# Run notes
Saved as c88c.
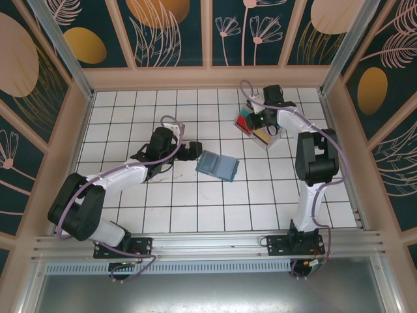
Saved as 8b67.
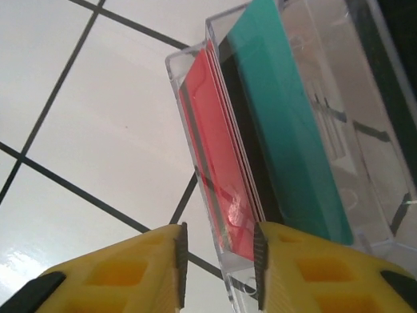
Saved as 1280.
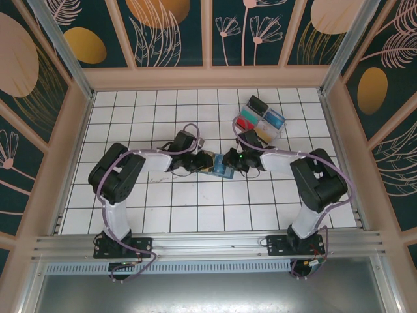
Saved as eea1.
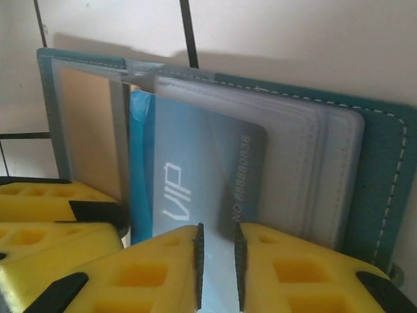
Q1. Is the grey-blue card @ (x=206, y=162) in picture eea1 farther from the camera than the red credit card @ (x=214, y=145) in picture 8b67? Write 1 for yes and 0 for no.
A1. 0

